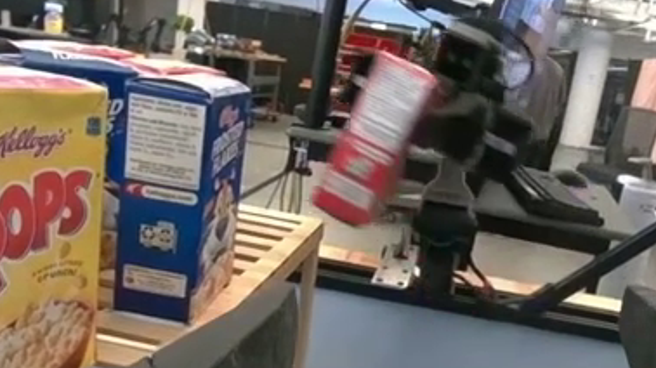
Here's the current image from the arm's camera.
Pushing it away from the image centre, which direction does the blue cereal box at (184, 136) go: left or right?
Left.
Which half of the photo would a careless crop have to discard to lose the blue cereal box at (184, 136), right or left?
Left.
